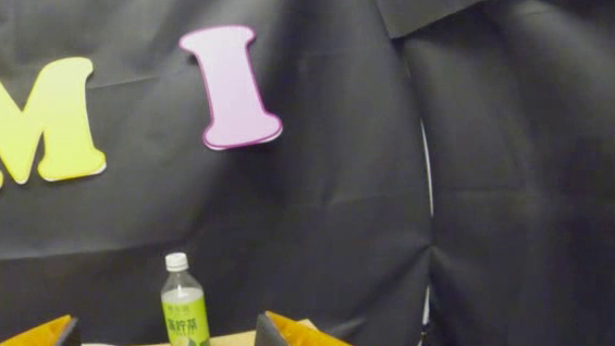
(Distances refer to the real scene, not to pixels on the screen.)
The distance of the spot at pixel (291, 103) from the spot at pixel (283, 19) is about 0.232 m.
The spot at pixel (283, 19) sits 0.761 m from the camera.
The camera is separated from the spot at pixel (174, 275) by 0.445 m.
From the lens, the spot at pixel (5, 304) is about 0.487 m away.
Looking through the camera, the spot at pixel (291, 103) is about 0.771 m away.
